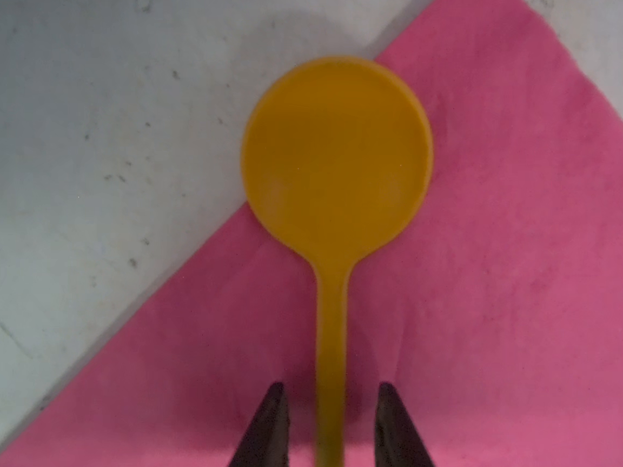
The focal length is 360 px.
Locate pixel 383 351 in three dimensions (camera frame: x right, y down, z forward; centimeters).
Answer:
(2.0, 2.9, 10.0)

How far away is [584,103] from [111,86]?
113 mm

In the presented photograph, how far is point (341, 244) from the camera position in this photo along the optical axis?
86 mm

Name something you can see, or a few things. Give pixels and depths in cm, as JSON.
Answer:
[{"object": "spoon", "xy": [337, 147], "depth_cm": 7.7}, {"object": "napkin", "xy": [556, 299], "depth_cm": 9.5}]

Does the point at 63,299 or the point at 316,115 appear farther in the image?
the point at 63,299

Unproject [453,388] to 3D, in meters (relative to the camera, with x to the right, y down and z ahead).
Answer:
(0.040, 0.040, 0.103)

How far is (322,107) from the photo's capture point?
7.4 centimetres

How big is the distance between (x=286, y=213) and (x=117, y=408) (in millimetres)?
69

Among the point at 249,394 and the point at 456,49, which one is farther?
the point at 249,394

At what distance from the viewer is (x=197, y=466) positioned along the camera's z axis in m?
0.110

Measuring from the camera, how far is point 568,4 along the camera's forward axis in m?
0.079

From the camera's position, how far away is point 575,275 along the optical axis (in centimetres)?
9.3

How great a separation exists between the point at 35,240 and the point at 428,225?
0.099 m

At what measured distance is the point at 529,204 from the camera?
88 mm

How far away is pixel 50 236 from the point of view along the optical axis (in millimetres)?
96

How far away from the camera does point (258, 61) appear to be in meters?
0.084

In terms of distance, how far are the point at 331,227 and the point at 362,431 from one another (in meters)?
0.058
